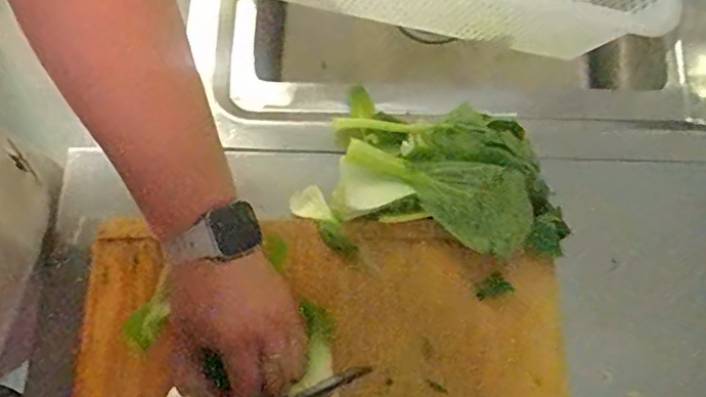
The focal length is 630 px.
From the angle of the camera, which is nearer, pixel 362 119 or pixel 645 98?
pixel 362 119

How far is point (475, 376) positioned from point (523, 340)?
4.9cm

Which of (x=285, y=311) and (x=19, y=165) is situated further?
(x=19, y=165)

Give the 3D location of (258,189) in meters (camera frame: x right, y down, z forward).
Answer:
(-0.087, -0.008, 0.580)

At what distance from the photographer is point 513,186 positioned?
0.525 m

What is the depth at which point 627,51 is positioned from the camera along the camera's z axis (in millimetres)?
831

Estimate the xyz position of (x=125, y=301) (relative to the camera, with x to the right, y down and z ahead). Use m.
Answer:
(-0.189, 0.085, 0.523)

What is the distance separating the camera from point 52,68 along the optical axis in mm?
423

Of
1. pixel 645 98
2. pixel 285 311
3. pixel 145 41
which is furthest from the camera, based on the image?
pixel 645 98

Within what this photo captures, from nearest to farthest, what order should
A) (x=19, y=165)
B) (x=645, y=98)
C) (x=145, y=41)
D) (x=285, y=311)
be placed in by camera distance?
1. (x=145, y=41)
2. (x=285, y=311)
3. (x=19, y=165)
4. (x=645, y=98)

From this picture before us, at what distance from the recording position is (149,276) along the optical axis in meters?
0.526

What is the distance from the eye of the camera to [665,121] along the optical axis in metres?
0.629

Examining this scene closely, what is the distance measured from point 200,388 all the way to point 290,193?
19.0cm

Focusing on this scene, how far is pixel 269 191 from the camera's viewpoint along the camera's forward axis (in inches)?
22.80

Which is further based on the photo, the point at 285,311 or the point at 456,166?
the point at 456,166

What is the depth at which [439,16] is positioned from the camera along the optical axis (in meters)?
0.617

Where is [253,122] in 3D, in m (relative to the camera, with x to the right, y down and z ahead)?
(-0.095, -0.073, 0.604)

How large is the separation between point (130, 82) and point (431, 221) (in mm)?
257

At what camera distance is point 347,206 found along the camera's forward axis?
0.544 meters

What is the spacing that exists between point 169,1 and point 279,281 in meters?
0.219

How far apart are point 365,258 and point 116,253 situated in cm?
21.0

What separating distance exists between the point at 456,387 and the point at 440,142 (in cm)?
20.7

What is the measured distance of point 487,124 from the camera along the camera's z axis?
0.572 meters
